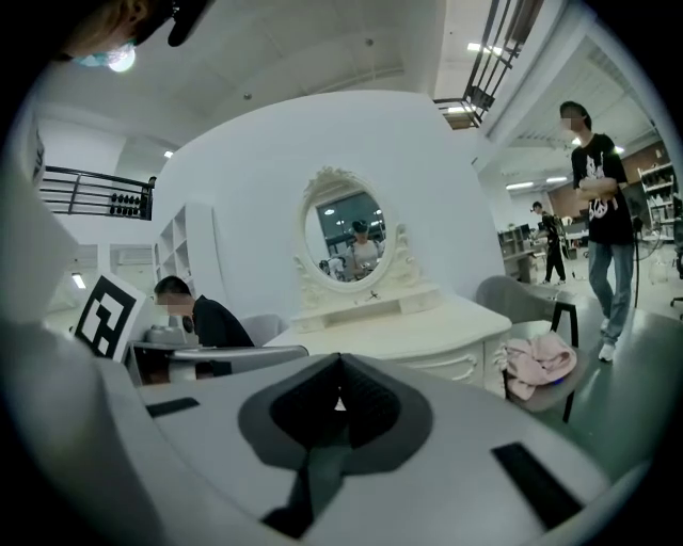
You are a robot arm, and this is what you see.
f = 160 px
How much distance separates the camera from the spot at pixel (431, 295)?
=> Approximately 0.626 m
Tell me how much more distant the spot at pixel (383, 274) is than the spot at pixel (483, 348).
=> Approximately 0.458 m
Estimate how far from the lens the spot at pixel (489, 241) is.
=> Approximately 0.669 m
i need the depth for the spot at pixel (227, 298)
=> Approximately 1.140 m
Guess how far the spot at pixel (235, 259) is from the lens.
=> Approximately 1.077 m
